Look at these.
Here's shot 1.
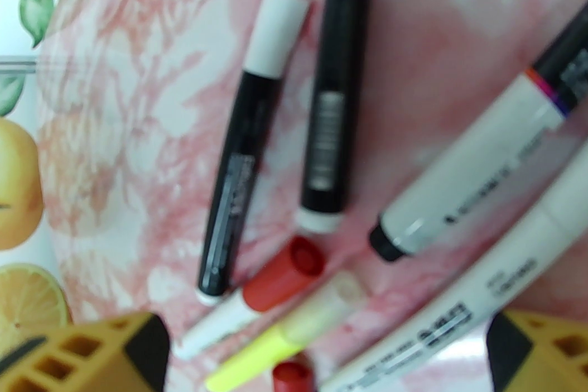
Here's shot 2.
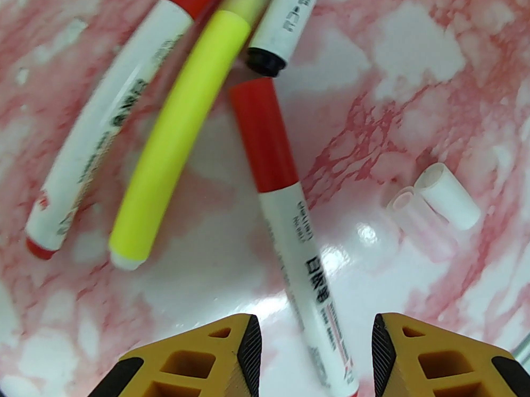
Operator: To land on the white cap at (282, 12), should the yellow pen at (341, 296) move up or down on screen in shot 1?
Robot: up
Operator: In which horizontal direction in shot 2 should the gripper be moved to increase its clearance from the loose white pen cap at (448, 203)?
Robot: left
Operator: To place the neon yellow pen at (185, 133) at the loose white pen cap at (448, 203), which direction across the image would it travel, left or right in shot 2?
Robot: right
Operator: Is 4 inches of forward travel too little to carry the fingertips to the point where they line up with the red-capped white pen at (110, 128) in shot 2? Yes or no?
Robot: No.
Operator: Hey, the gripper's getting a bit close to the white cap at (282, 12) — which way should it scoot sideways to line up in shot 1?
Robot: left
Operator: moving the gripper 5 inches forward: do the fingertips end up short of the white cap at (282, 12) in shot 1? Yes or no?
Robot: No.
